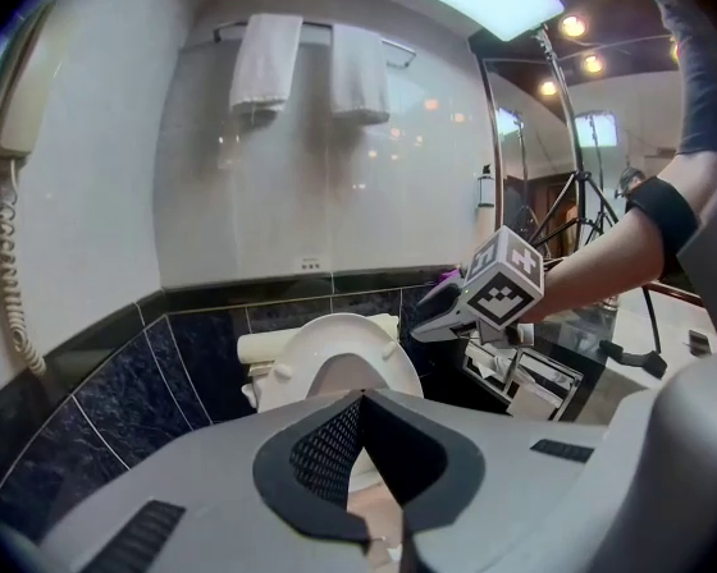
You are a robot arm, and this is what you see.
Any idea how far the point located at column 339, row 339 is from the surface at column 195, row 311? Tell me briefly. -> That's roughly 400 millimeters.
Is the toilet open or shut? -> Open
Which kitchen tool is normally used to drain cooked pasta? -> A colander
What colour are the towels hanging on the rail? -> White
At what distance from the camera does the point located at column 339, row 339 appear? Tell me briefly. -> Close to 365 millimeters.
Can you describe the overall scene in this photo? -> This is a bathroom with pale walls above and dark tiles below, seen through a wide-angle lens. A toilet stands against the far wall, and an arm reaches in from the right with a gripper device carrying a patterned marker cube. Lights on stands and a mirror can be seen on the right.
